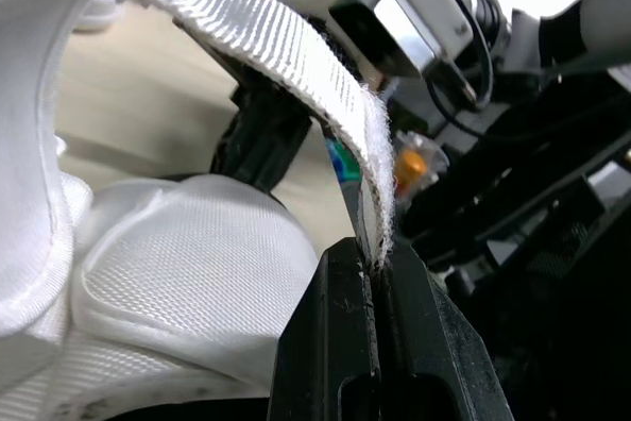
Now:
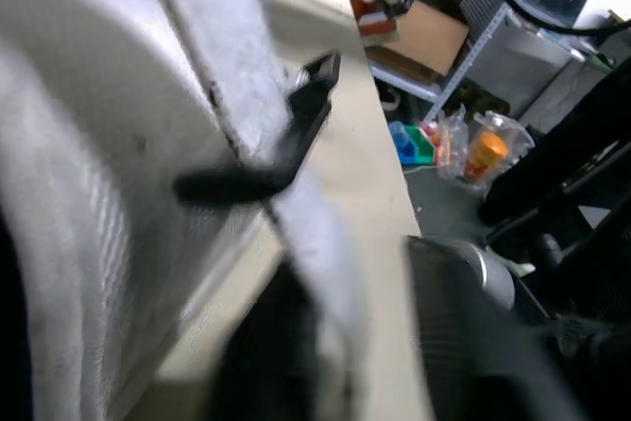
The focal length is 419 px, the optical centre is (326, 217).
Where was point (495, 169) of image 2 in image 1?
[416, 185]
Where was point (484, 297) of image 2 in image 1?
on the gripper
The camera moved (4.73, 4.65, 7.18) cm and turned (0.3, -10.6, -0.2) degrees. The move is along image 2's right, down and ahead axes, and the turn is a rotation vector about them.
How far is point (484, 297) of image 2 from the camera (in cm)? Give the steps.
Same point in image 1: it moves with the camera, so can't triangulate
Depth by eye ≈ 7.4 cm
